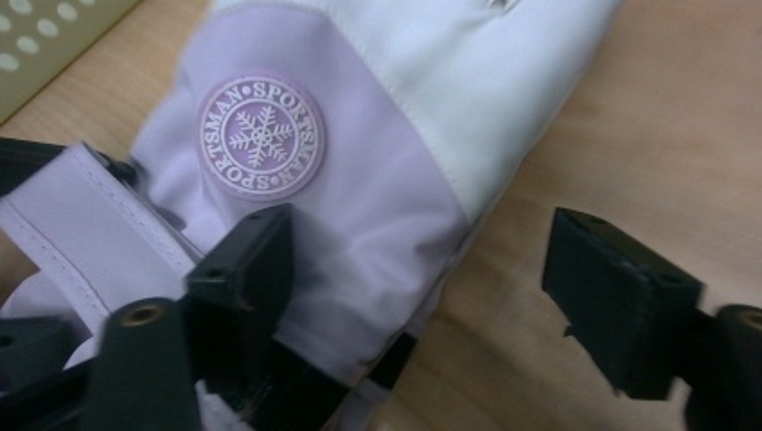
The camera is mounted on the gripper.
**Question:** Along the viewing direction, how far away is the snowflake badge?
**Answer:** approximately 0.103 m

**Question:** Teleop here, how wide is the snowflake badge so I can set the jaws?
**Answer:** approximately 0.034 m

